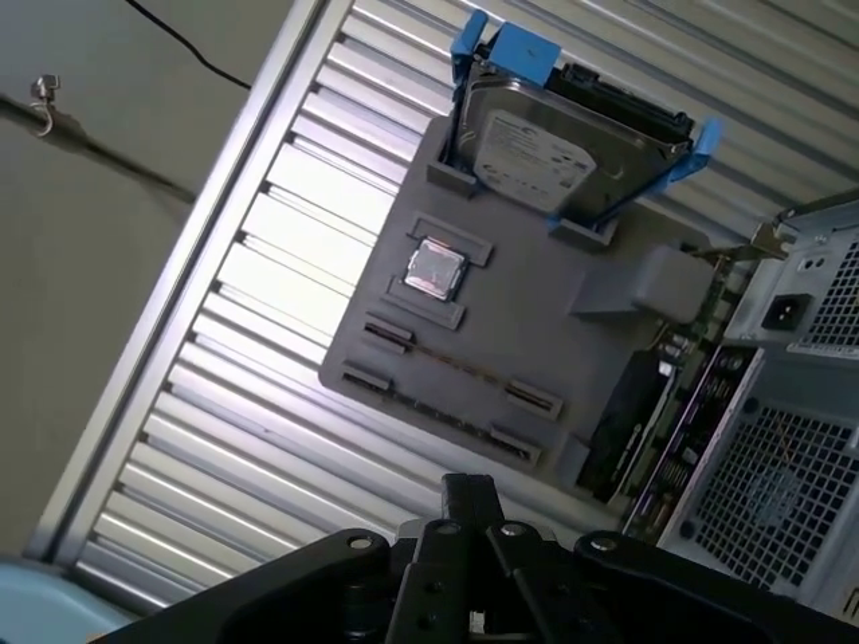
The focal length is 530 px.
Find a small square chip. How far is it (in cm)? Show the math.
Position in the image: (434, 271)
Edges: (411, 257), (459, 281)
Apparent size = √((459 − 411)² + (281 − 257)²) = 54 px
Actual size ≈ 3.6 cm
Distance from the camera = focal length × actual size ÷ apparent size = 530 × 3.6 ÷ 54 = 35.3 cm
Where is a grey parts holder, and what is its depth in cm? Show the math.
Position in the image: (490, 368)
Edges: (452, 441), (548, 224)
Apparent size = √((548 − 452)² + (441 − 224)²) = 237 px
Actual size ≈ 16.5 cm
Distance from the camera = focal length × actual size ÷ apparent size = 530 × 16.5 ÷ 237 = 36.9 cm
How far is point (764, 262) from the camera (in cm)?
37.1
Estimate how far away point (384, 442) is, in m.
0.375
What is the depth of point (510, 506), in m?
0.375
